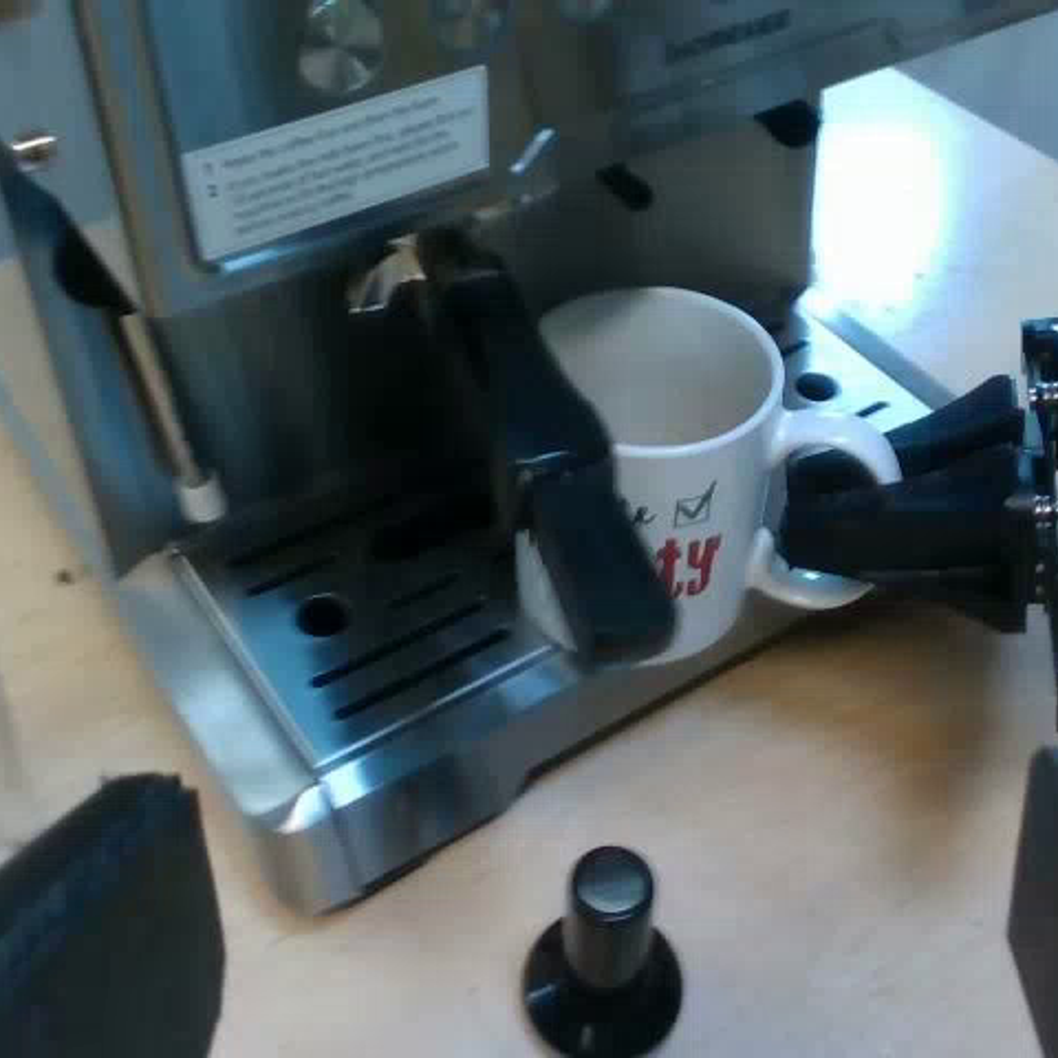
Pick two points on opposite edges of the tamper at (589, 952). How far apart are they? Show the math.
Actual size ≈ 4.4 cm
Opposite edges: (532, 952), (673, 952)
Apparent size = 673 - 532 = 141 px
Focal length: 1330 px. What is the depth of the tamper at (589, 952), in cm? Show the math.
Depth = focal length * actual size / apparent size = 1330 * 4.4 / 141 = 41.5 cm
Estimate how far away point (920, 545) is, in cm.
40.2
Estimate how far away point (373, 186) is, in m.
0.289
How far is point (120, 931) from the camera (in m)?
0.098
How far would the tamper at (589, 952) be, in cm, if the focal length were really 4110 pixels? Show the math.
Depth = focal length * actual size / apparent size = 4110 * 4.4 / 141 = 128.3 cm
